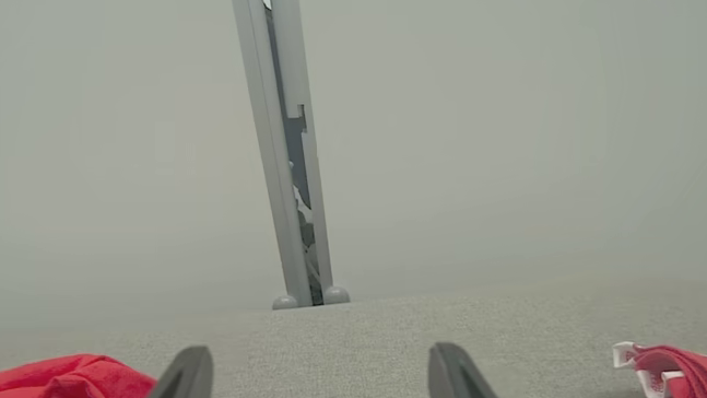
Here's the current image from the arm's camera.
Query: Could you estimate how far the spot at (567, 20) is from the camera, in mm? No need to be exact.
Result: 701
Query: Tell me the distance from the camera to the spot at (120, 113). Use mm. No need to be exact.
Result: 699
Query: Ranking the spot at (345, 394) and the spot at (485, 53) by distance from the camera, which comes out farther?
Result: spot at (485, 53)
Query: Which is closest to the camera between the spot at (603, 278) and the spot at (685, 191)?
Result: spot at (603, 278)
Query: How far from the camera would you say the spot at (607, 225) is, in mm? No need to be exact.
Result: 775
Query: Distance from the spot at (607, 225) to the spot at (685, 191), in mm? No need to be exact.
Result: 106
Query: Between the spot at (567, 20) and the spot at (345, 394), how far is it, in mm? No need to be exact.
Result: 550
